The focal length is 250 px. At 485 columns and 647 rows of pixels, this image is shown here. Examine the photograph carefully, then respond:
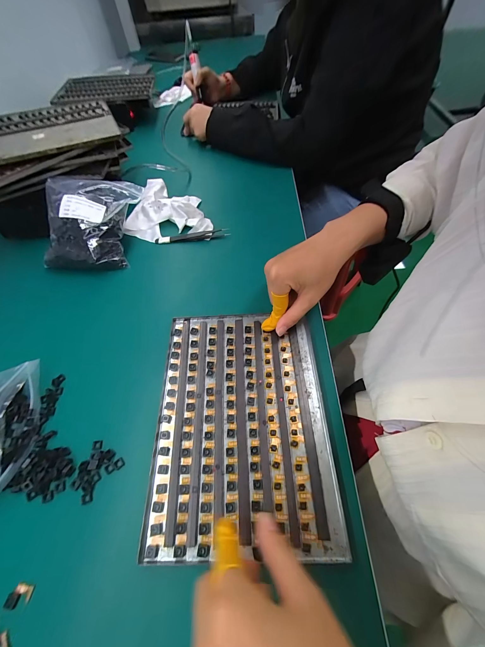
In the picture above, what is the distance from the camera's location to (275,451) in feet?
0.846

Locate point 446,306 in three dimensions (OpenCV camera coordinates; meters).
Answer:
(0.150, -0.012, 0.185)

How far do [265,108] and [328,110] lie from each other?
30.2 centimetres

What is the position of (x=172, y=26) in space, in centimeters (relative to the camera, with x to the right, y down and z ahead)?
(-32.4, -138.1, 117.3)

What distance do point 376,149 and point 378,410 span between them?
2.258 ft

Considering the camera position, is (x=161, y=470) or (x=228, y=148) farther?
(x=228, y=148)

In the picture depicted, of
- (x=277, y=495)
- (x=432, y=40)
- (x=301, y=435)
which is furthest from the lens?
(x=432, y=40)

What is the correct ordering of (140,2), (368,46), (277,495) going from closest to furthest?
(277,495)
(368,46)
(140,2)

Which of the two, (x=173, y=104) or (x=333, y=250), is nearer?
(x=333, y=250)

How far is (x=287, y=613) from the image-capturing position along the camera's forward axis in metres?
0.130

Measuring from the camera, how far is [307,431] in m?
0.265

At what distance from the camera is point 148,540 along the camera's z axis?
0.740ft

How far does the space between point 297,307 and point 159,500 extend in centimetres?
24.3

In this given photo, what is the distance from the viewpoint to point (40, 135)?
1.412ft

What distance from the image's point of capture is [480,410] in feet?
0.500

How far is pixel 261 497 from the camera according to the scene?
0.238 m

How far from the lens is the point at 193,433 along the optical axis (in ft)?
0.890

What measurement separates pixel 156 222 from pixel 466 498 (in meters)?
0.507

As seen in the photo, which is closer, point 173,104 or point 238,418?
point 238,418

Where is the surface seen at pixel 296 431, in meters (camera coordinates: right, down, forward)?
(0.057, 0.114, 0.265)

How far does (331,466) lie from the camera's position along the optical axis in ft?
0.816

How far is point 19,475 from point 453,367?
0.395 m

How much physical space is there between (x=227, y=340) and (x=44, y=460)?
22.8 cm
